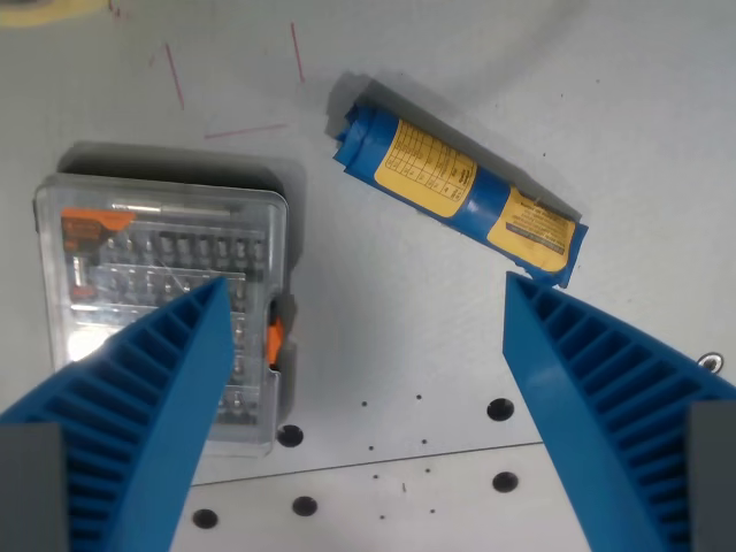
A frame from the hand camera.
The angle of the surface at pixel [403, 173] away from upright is 74 degrees.
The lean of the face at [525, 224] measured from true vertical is 79 degrees.
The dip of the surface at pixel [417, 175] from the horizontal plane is 11 degrees.
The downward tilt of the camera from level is 67 degrees.
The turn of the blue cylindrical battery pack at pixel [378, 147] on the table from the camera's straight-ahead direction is 57 degrees.
